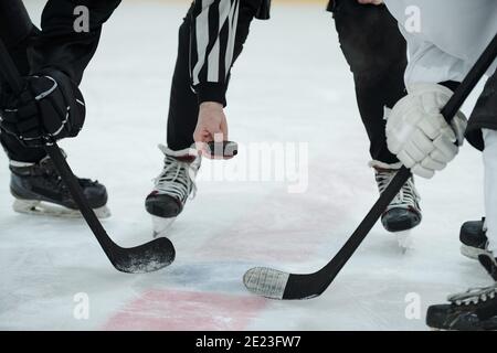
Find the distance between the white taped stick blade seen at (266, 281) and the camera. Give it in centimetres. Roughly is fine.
348
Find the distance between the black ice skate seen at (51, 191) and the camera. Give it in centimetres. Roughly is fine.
421
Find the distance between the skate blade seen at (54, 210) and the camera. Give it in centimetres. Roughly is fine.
419
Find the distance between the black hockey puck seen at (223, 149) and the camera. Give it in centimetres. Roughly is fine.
362
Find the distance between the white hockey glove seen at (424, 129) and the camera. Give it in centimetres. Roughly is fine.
322
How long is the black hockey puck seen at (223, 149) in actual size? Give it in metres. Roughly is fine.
0.07
